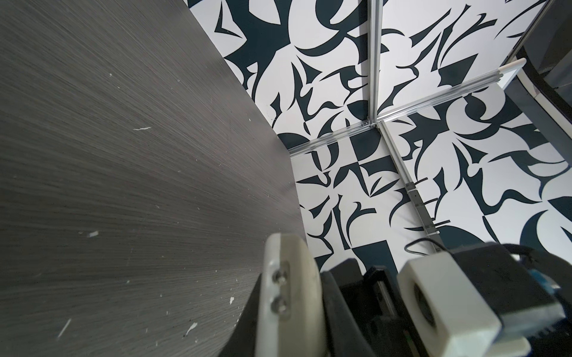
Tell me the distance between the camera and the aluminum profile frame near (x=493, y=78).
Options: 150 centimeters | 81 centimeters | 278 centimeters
81 centimeters
